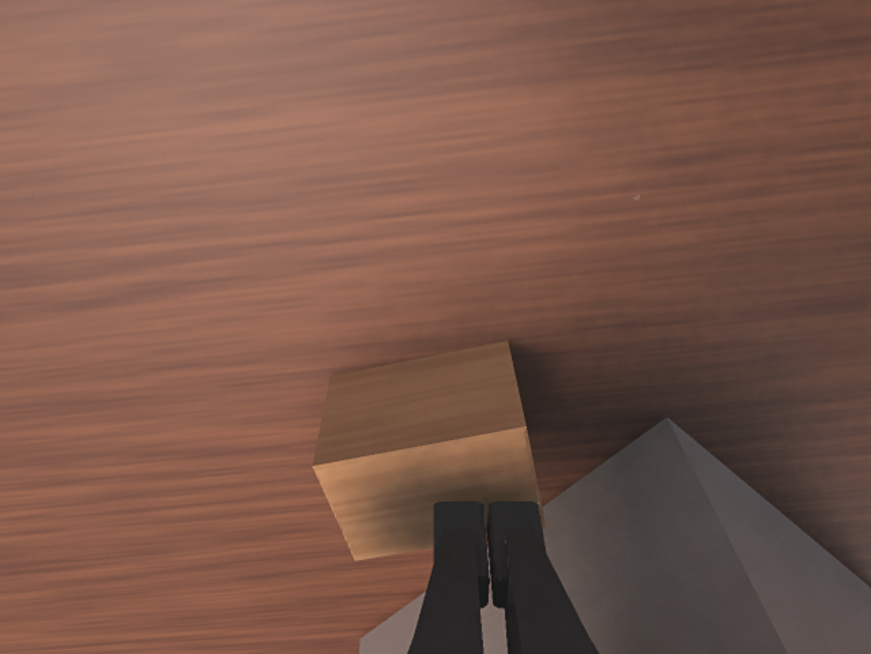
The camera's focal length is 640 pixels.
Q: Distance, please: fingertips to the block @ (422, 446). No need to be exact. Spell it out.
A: Two centimetres.
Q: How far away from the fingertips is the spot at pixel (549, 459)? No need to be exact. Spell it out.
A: Four centimetres.
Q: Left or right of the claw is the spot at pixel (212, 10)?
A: Left.
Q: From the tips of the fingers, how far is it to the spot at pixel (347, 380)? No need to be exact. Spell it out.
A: Four centimetres.
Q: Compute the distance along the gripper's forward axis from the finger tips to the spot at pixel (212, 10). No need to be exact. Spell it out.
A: Four centimetres.
